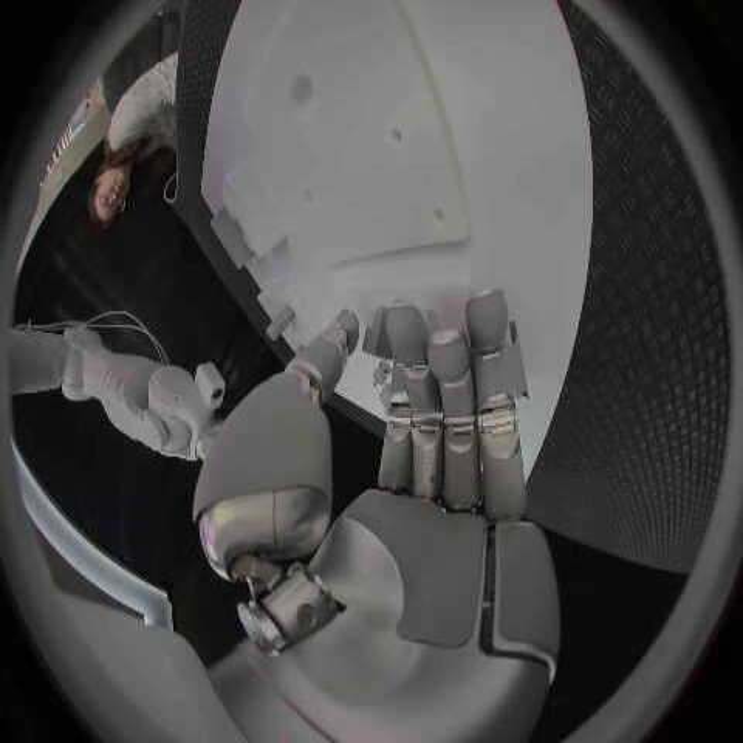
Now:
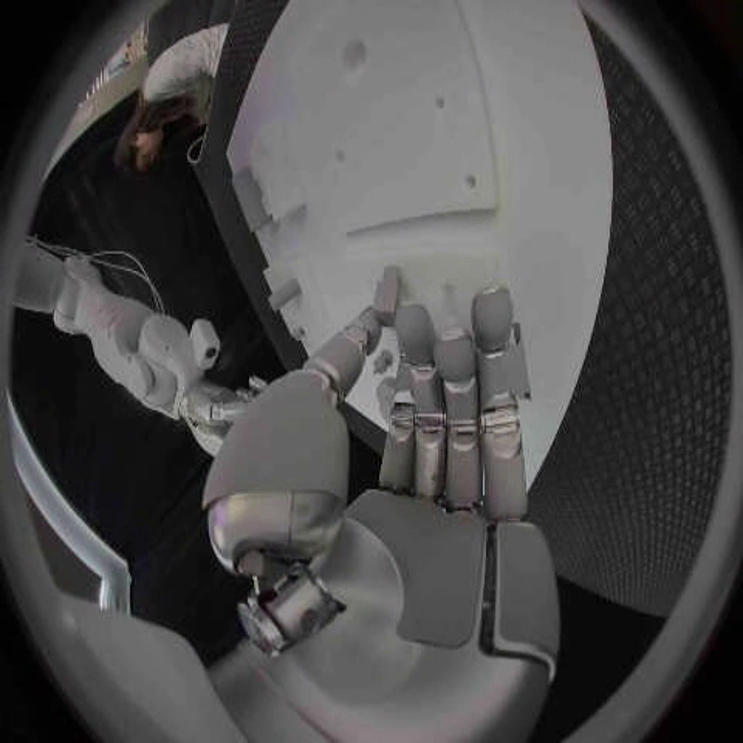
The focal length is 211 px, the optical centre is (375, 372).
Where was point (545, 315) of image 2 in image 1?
[528, 326]
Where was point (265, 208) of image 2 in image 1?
[248, 245]
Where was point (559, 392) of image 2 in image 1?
[548, 391]
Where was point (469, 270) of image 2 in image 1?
[449, 295]
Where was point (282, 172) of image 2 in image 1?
[258, 212]
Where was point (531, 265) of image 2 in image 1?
[510, 283]
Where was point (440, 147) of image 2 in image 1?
[405, 182]
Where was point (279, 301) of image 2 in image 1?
[278, 327]
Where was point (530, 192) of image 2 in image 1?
[502, 213]
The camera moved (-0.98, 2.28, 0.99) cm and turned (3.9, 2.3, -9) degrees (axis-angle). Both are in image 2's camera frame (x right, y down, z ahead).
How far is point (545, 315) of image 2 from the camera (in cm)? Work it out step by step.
Match in image 1: (528, 326)
Lens distortion: too large to triangulate
Depth by eye ~ 8.4 cm
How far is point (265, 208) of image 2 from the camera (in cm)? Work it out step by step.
Match in image 1: (248, 245)
Lens distortion: too large to triangulate
Depth by eye ~ 18.3 cm
